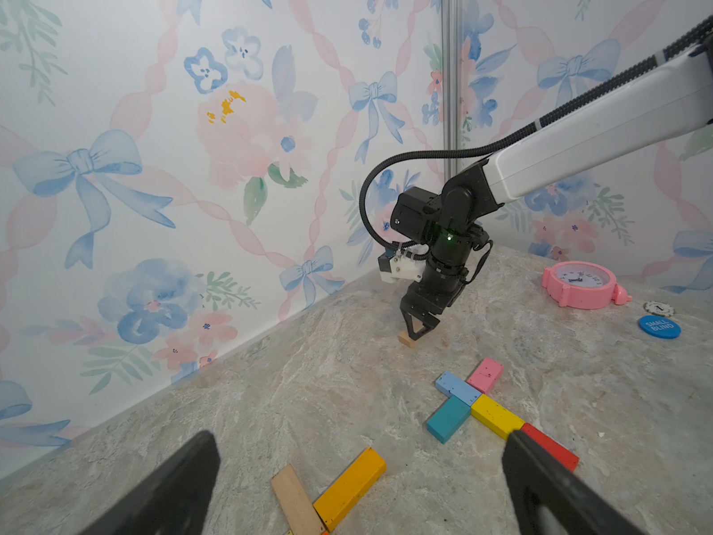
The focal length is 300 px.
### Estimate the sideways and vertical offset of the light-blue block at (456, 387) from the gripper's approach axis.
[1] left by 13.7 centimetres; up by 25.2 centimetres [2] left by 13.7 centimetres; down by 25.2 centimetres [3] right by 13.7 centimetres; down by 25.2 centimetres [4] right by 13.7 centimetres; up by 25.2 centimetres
[3]

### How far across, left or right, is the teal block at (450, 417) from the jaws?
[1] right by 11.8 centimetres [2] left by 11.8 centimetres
[1]

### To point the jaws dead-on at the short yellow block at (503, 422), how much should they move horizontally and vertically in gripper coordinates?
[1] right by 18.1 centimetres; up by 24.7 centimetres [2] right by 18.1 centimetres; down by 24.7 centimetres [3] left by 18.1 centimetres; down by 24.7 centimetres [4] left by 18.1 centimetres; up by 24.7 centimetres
[2]

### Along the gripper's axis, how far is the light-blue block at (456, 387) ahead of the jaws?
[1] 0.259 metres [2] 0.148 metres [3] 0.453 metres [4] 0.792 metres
[1]

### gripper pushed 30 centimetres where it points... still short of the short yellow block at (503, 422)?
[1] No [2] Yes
[1]

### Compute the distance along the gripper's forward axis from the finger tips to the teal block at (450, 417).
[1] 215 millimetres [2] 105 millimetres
[1]

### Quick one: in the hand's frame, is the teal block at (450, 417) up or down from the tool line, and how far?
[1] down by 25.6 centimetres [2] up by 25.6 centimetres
[1]

